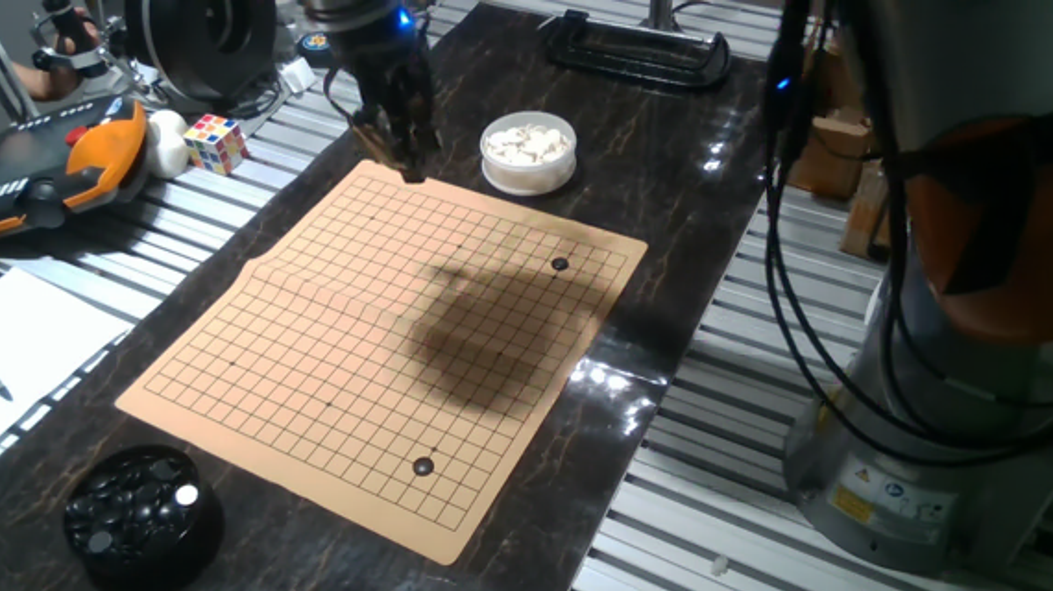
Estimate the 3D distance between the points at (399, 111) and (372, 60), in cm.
5.9
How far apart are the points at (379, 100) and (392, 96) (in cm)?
2.0
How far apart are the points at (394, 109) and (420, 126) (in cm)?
7.8
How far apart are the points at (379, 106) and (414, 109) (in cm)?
8.5
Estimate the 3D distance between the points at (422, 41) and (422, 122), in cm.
7.7
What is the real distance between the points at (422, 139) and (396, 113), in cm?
8.5
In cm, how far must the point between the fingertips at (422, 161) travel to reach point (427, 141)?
2.6
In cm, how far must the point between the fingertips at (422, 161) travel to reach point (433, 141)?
2.6
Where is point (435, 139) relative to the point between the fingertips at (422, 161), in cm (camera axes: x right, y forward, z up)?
1.2, 0.7, 2.4
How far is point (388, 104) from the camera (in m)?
0.755
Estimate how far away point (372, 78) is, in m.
0.730
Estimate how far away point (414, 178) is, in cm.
81.9
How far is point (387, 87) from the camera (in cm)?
74.9
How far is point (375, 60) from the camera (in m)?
0.718
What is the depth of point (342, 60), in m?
0.727
